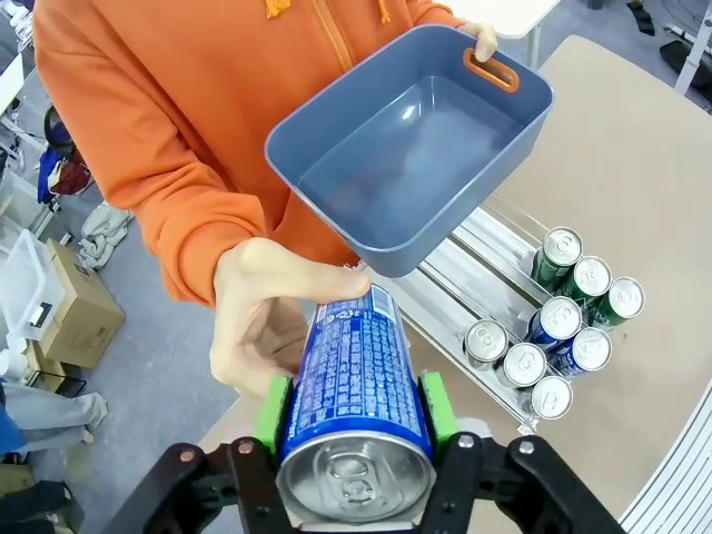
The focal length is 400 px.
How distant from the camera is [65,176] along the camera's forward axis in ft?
5.745

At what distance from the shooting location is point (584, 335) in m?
0.411

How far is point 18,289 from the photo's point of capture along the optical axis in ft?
5.122

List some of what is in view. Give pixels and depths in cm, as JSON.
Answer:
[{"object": "blue can", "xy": [356, 389], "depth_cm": 11.8}]

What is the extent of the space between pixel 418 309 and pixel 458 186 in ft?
0.767

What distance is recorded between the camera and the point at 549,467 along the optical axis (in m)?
0.089

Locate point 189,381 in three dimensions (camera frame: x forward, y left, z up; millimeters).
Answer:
(1647, 759, -504)

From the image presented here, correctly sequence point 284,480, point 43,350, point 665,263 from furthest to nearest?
point 43,350, point 665,263, point 284,480

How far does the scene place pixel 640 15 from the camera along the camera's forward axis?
66.46 inches

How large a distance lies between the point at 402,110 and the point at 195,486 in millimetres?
485

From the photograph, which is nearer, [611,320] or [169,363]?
[611,320]

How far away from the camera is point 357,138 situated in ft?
1.584

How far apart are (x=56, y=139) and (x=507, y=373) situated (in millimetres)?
2356

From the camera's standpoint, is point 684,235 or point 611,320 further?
point 684,235

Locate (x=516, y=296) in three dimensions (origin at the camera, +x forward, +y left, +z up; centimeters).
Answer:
(57.7, -24.2, -4.1)

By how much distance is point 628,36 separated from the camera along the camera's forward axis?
67.81 inches

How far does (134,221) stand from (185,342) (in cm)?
86.4

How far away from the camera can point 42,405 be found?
1.300 metres
